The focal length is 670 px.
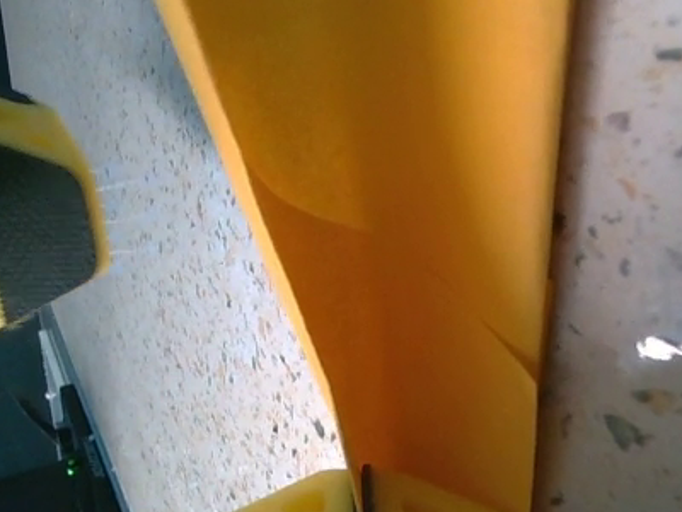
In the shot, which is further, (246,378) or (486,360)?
(246,378)

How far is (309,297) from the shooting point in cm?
8.4

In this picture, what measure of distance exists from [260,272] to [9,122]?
0.055 metres

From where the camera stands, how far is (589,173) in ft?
0.203

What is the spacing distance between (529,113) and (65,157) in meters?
0.064

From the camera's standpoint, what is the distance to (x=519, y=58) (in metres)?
0.061

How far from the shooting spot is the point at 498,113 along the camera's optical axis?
64 millimetres

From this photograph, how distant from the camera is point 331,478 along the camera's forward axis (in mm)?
86

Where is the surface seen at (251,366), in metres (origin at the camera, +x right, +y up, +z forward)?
(-0.020, -0.025, 0.153)

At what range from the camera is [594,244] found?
0.063 meters

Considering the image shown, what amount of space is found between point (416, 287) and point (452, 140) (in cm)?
1.8

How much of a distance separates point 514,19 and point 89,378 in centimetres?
41.0

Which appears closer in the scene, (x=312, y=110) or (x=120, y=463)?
(x=312, y=110)

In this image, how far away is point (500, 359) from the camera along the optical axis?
0.231ft

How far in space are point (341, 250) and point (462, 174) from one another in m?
0.019

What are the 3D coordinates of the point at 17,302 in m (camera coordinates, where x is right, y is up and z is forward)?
(-0.048, -0.007, 0.100)

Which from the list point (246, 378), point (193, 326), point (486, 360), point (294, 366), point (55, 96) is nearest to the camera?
point (486, 360)

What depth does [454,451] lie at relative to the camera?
7.8 centimetres

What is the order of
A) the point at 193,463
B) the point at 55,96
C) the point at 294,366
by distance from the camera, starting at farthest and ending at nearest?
the point at 55,96, the point at 193,463, the point at 294,366

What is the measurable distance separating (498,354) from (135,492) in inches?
12.11

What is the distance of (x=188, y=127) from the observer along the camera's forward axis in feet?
0.544

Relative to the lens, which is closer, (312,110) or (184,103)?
(312,110)

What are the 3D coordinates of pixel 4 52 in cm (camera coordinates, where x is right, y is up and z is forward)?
(-29.3, 17.8, 58.6)
